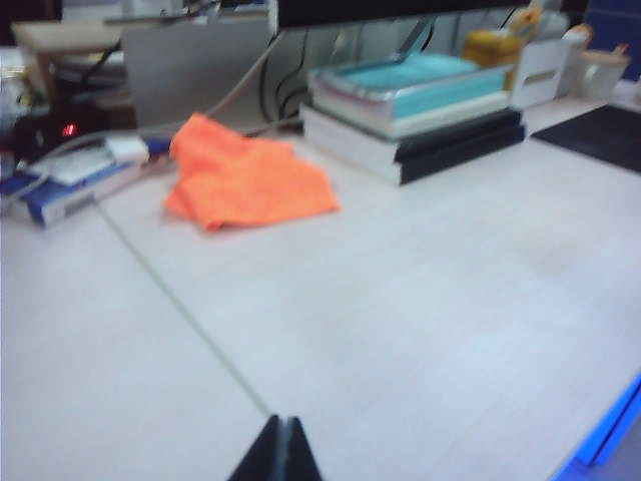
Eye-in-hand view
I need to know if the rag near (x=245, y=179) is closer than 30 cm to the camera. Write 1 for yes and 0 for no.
0
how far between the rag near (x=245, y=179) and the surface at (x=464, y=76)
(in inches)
Best guess: 14.3 in.
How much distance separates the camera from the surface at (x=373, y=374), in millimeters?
331 mm, roughly.
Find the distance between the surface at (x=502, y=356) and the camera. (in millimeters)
Maybe 351 mm.
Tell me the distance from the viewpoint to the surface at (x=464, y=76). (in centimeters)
The depth is 66.1 cm.
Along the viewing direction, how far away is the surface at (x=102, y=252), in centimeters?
It's 44.4 cm away.
